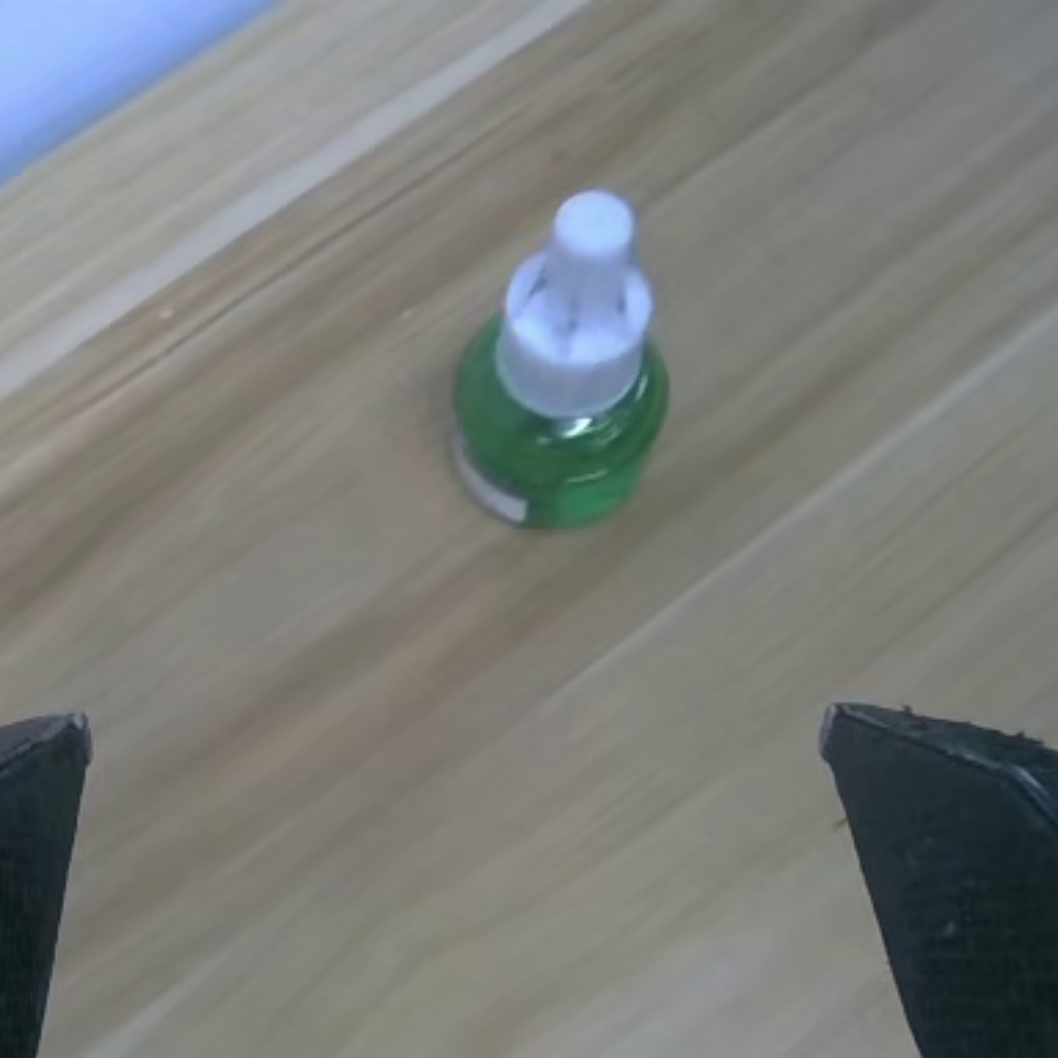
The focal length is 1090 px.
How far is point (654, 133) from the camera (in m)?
0.281
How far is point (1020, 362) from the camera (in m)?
0.253
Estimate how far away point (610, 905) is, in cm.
23.1
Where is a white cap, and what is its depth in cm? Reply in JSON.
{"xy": [579, 296], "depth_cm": 18.2}
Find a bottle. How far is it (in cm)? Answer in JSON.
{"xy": [560, 384], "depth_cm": 20.1}
